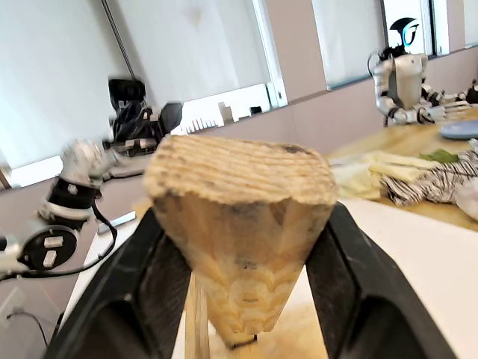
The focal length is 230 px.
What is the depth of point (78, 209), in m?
0.356
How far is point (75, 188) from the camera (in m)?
0.347
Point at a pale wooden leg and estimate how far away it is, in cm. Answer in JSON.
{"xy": [240, 224], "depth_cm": 5.9}
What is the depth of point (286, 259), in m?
0.071
